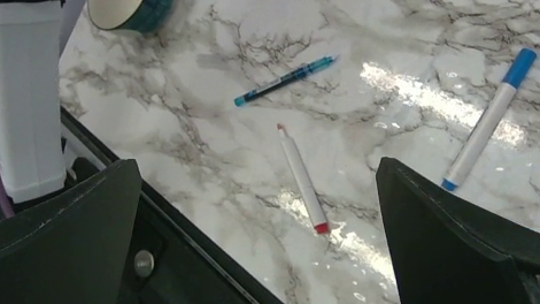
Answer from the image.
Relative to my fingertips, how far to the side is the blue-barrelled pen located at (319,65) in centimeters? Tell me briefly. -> Probably 5.1 cm right.
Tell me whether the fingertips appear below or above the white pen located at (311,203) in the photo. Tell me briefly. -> The fingertips appear above the white pen located at (311,203) in the photo.
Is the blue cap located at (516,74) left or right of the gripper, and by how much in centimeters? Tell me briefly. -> 19.0 cm right to line up with the blue cap located at (516,74).
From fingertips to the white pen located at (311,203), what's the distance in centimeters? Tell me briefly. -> The fingertips are 27.0 cm from the white pen located at (311,203).
